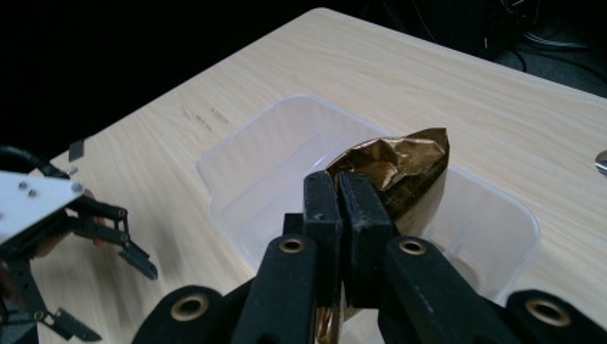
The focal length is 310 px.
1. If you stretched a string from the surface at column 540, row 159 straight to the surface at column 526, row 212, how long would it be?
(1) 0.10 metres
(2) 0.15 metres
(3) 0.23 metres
2
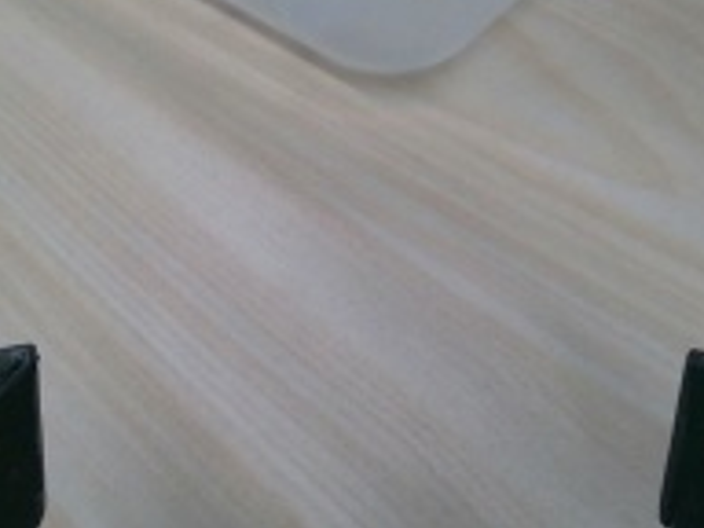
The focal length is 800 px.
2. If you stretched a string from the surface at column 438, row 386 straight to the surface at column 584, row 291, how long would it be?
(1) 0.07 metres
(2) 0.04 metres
2
